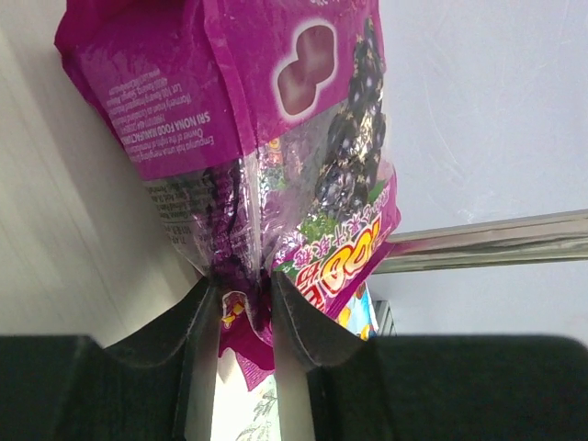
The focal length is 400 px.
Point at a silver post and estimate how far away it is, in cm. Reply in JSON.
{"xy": [587, 234], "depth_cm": 19.6}
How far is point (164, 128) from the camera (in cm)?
10.7
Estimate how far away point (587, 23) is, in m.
0.436
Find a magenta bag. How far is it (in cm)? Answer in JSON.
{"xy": [230, 86], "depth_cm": 10.0}
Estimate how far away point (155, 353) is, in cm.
7.2
